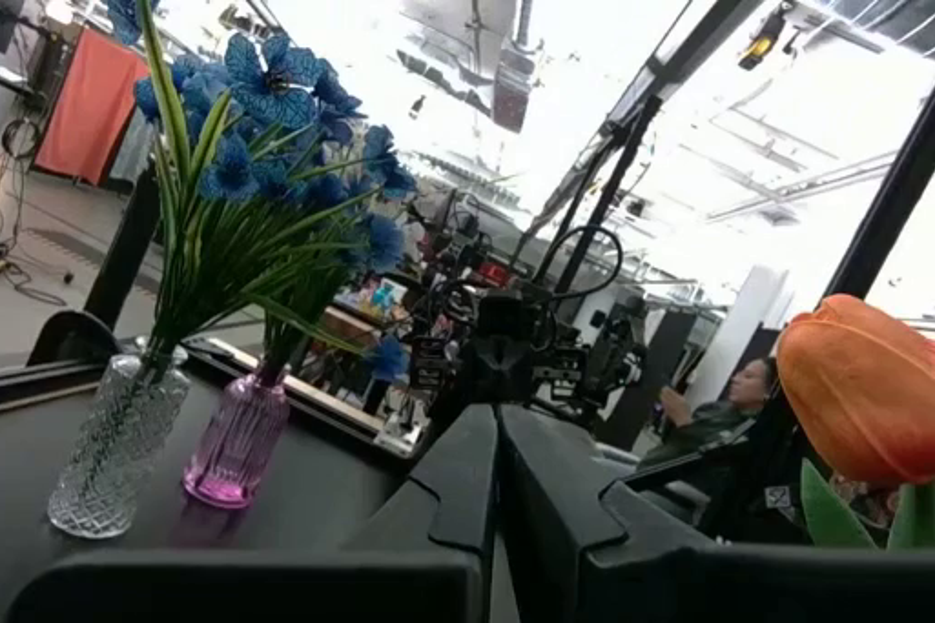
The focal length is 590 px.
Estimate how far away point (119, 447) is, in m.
0.388
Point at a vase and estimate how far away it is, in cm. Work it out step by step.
Position in the image: (141, 394)
Opposite edges: (79, 536), (158, 353)
Size in pixels = √((158 − 79)² + (536 − 353)²) = 199 px
Real size ≈ 13.3 cm
Depth = focal length × real size ÷ size in pixels = 590 × 13.3 ÷ 199 = 39.4 cm
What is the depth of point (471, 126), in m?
5.213
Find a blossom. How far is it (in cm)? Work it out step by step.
Position in the image: (270, 93)
Opposite edges: (230, 72), (309, 85)
Size in pixels = √((309 − 230)² + (85 − 72)²) = 80 px
Real size ≈ 4.0 cm
Depth = focal length × real size ÷ size in pixels = 590 × 4.0 ÷ 80 = 29.5 cm
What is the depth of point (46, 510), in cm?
39.3
